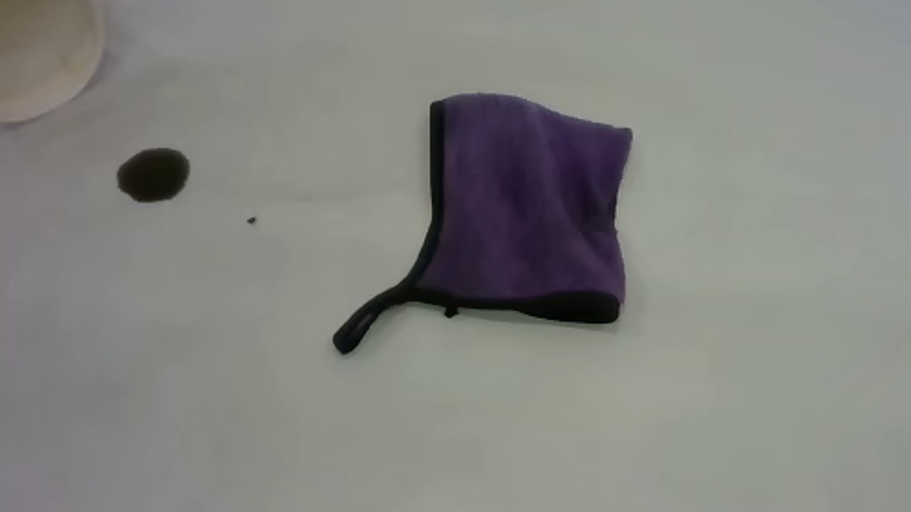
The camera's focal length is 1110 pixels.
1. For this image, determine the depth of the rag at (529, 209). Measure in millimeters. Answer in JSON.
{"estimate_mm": 569}
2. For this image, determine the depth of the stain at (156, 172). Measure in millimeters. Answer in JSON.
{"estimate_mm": 587}
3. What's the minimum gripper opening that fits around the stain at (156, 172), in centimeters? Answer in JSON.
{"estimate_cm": 3.7}
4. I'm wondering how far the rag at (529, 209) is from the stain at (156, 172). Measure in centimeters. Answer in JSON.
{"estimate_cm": 19.8}
